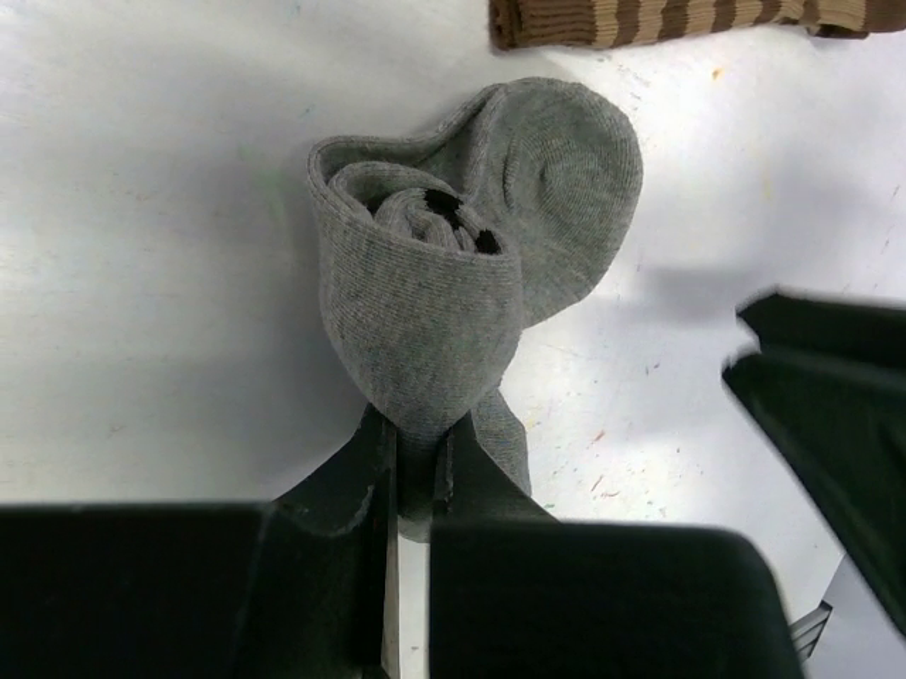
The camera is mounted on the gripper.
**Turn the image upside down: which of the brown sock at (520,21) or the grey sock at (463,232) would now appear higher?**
The grey sock

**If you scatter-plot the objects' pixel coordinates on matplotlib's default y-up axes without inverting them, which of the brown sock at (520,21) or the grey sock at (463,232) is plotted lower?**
The brown sock

